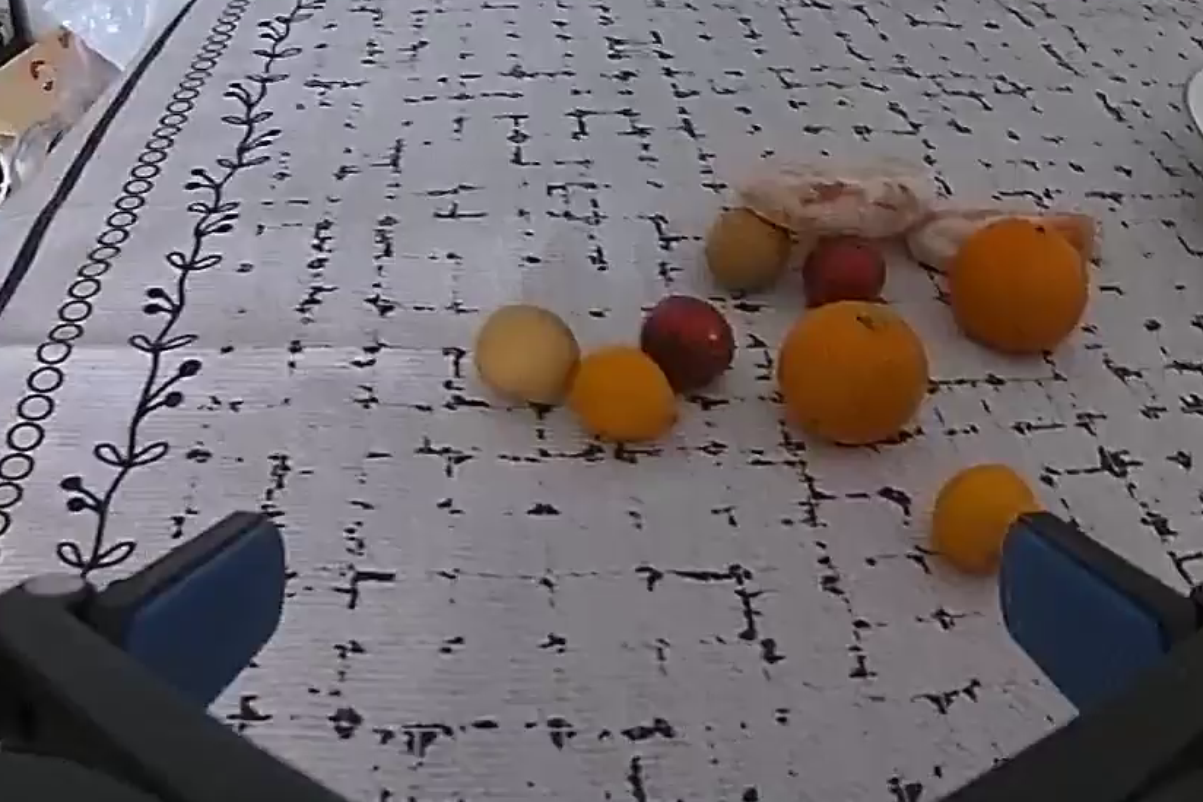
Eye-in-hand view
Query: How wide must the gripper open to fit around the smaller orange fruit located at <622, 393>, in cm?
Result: My estimate is 2.5 centimetres.
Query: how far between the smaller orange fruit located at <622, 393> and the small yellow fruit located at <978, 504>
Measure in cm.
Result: Looks like 8.7 centimetres.
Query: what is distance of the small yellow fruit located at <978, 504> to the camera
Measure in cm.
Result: It's roughly 22.9 centimetres from the lens.
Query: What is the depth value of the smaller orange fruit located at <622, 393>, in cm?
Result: Its depth is about 25.7 centimetres.
